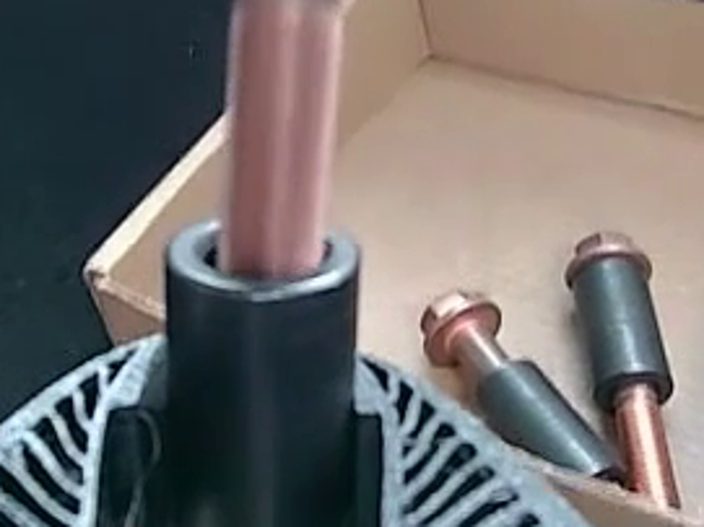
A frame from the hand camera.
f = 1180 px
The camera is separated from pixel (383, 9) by 13.6 in.
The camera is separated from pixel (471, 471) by 4.3 in.
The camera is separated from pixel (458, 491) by 4.2 in.
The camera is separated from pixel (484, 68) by 14.5 in.
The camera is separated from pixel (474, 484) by 4.3 in.
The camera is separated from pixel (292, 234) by 4.4 in.
